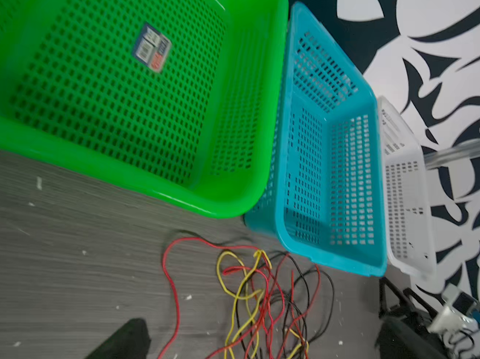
**Question:** Relative to the blue basket at pixel x=318, y=207, is the small label sticker farther from or closer to the camera?
**Answer:** closer

**Question:** Given that the small label sticker won't move, must the green basket at pixel x=24, y=71 go left or right to reach it?
**Answer:** right

**Question:** Versus the blue basket at pixel x=318, y=207, is the green basket at pixel x=24, y=71 closer or farther in camera depth?
**Answer:** closer

**Question:** Would a person carrying the small label sticker over to the blue basket at pixel x=318, y=207 have to move it toward the right or the left side of the photo?
**Answer:** right

**Question:** Say whether the blue basket at pixel x=318, y=207 appears up or down from the green basket at pixel x=24, y=71 in the image.
**Answer:** down

**Question:** Assuming the small label sticker stays put, should the blue basket at pixel x=318, y=207 be carried down or up in the picture to reach it?
**Answer:** up

